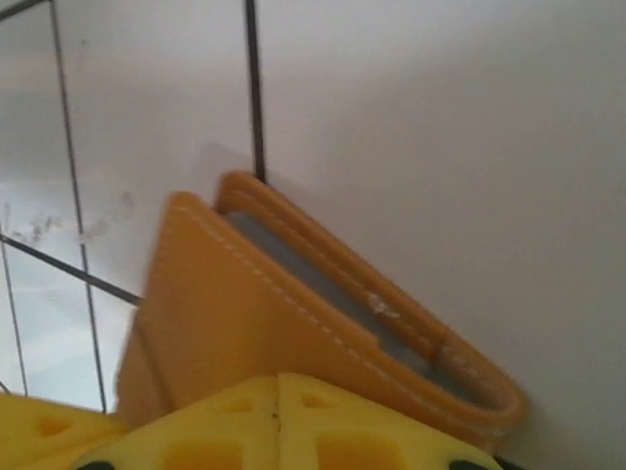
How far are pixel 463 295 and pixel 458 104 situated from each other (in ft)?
0.099

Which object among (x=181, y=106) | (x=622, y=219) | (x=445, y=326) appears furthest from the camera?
(x=181, y=106)

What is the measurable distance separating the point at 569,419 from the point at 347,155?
54 millimetres

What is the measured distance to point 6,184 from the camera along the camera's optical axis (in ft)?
0.784

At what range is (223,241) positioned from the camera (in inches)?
4.08

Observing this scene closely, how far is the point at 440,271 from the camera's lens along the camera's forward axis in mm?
92

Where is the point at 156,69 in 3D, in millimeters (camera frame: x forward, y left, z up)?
(136, 41, 43)

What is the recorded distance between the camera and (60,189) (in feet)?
0.641

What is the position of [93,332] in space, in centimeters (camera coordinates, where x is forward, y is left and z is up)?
(20.1, 8.3, -3.7)

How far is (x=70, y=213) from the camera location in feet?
0.635

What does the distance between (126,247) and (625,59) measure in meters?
0.142

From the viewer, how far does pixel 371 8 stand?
0.293 ft

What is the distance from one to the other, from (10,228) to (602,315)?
0.822 ft

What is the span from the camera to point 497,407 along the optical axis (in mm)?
87

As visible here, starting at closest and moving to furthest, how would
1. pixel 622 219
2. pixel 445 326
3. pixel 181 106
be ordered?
pixel 622 219 → pixel 445 326 → pixel 181 106

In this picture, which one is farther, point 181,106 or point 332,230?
point 181,106

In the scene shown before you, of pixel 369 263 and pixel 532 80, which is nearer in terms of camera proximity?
pixel 532 80

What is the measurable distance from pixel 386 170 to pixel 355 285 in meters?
0.023

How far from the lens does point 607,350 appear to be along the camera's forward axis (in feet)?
0.253

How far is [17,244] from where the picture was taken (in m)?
0.245

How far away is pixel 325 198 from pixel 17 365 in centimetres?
25.5

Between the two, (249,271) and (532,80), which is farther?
(249,271)

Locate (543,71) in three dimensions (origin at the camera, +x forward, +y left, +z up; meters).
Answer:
(0.074, -0.031, 0.022)
